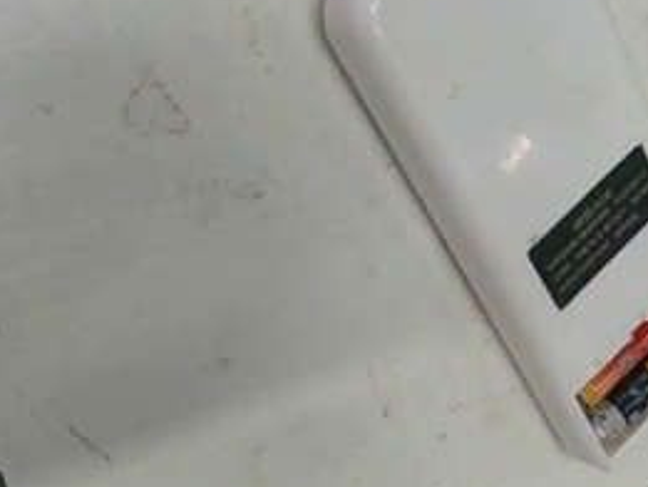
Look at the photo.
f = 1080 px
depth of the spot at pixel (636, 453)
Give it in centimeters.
27.6

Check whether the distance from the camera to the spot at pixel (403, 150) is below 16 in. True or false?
True.

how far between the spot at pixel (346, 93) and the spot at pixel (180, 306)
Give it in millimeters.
54

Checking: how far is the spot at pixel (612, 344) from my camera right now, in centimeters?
24.4

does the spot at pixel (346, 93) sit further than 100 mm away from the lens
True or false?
True.

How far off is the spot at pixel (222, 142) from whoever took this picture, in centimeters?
20.7

